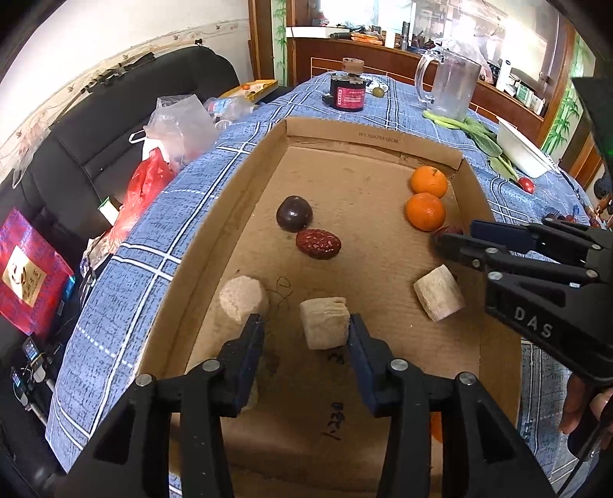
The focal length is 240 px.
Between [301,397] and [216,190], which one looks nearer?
[301,397]

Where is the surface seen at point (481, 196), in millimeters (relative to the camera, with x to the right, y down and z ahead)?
(159, -56, 165)

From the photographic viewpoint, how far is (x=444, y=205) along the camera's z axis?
0.20m

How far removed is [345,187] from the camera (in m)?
0.21

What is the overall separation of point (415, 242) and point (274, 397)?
150mm

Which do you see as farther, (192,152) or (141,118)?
(141,118)

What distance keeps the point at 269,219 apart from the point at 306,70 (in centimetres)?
115.1

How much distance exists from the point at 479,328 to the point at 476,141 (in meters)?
0.35

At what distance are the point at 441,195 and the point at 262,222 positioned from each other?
0.16 metres

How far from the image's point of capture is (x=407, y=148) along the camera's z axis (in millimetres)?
214

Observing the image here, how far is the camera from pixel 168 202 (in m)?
0.19

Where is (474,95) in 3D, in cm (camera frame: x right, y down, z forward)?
(64.9, -62.5, 56.6)

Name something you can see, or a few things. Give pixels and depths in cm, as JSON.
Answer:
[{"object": "dark round fruit", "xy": [294, 213], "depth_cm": 16.4}, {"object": "shallow cardboard box", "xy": [376, 136], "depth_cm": 21.5}, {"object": "red date", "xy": [317, 244], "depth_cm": 15.3}]

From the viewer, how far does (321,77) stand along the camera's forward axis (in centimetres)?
41.9

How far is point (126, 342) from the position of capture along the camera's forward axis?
118 mm

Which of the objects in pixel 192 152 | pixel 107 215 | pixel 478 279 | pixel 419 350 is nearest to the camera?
pixel 419 350

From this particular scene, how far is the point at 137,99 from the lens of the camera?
57.6 cm

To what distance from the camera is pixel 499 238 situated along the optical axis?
126 millimetres
